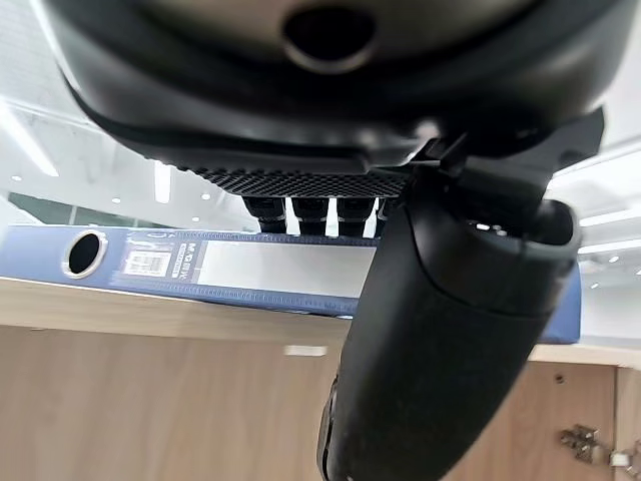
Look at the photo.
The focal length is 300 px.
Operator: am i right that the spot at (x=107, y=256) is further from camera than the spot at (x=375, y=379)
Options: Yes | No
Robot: Yes
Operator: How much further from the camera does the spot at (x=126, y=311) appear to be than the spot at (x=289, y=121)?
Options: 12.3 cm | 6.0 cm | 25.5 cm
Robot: 6.0 cm
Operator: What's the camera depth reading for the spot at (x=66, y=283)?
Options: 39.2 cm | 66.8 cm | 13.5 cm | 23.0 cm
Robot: 13.5 cm
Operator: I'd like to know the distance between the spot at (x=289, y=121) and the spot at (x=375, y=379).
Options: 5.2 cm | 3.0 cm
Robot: 5.2 cm
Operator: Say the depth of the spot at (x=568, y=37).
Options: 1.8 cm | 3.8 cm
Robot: 3.8 cm
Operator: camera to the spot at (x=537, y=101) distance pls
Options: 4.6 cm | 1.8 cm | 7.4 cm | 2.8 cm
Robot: 4.6 cm
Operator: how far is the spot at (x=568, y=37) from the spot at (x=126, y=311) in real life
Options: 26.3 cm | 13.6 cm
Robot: 13.6 cm
